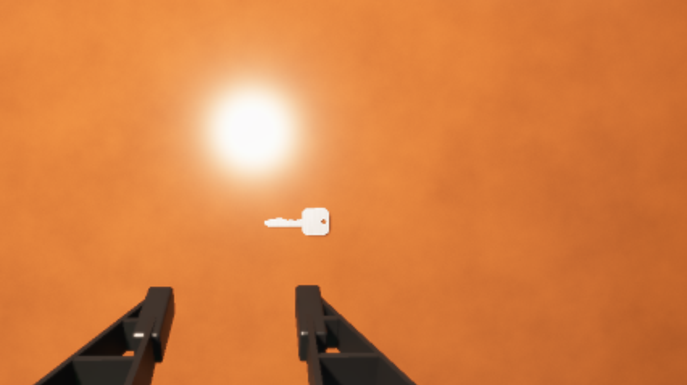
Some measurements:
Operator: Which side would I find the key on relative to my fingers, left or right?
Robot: right
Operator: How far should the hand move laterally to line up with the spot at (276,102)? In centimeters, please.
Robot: right: 1.8
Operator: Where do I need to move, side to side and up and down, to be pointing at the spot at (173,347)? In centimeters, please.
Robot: left: 6.8, then down: 19.0
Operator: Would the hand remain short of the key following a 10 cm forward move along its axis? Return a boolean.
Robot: true
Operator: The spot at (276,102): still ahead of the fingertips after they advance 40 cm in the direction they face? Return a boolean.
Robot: false
